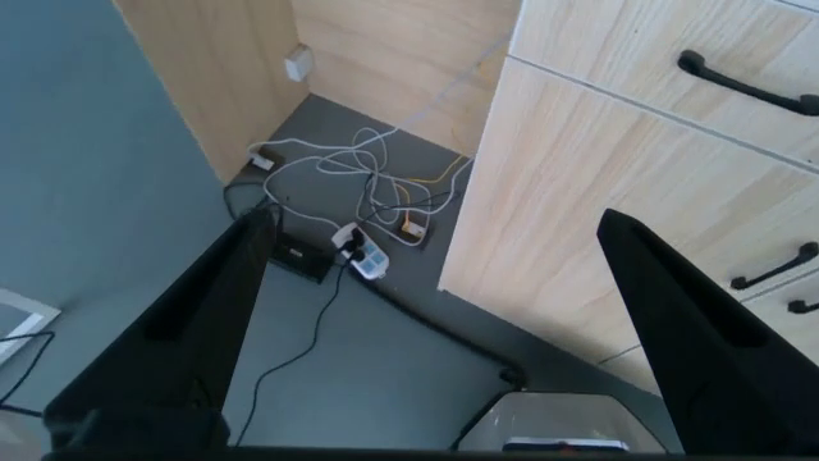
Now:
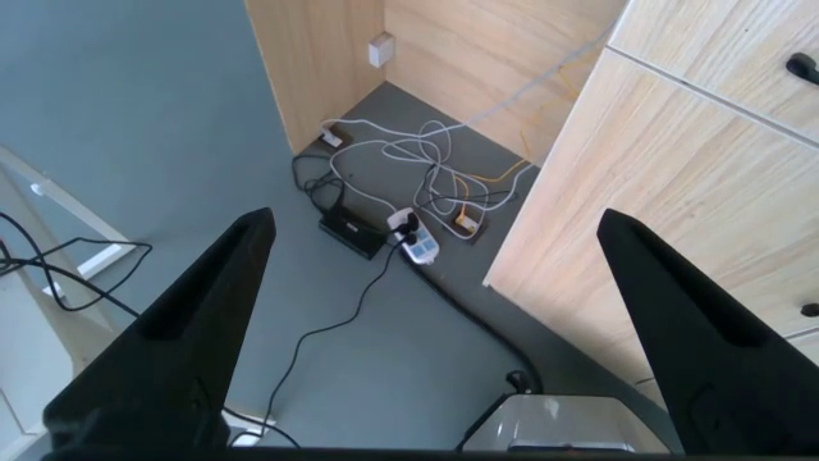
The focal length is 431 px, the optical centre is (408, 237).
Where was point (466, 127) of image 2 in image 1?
[400, 131]
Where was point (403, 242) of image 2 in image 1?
[352, 260]
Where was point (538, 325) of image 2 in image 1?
[498, 322]
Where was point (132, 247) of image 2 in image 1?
[58, 313]
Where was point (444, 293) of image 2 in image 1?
[401, 305]
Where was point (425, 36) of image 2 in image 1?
[341, 44]
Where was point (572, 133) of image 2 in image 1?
[492, 142]
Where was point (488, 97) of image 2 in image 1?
[415, 99]
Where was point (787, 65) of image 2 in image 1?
[679, 63]
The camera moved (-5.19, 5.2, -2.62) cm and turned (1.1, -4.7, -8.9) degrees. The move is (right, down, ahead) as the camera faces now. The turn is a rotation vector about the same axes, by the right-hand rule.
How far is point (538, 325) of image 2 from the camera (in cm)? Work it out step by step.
Match in image 1: (498, 322)
Lens distortion: small
Without the rotation = (498, 322) rotated by (-1.1, 4.7, 8.9) degrees = (521, 348)
Disparity in y = 348 − 325 = 23 px
Pixels from centre = 348 − 237 = 111 px
Depth = (focal length × move down − pixels from centre × move ahead) / disparity = (431 × 5.2 − 111 × (-2.62)) / 23 = (2241.2 − (-290.82)) / 23 = 2532.02 / 23 = 110.1 cm
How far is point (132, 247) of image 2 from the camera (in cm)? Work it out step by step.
Match in image 1: (58, 313)
Lens distortion: small
Without the rotation = (58, 313) rotated by (-1.1, 4.7, 8.9) degrees = (105, 267)
Disparity in x = 105 − 132 = -27 px
Pixels from centre = 105 − 408 = -303 px
Depth = (focal length × move right − pixels from centre × move ahead) / disparity = (431 × (-5.19) − (-303) × (-2.62)) / (-27) = (-2236.89 − 793.86) / (-27) = -3030.75 / (-27) = 112.2 cm
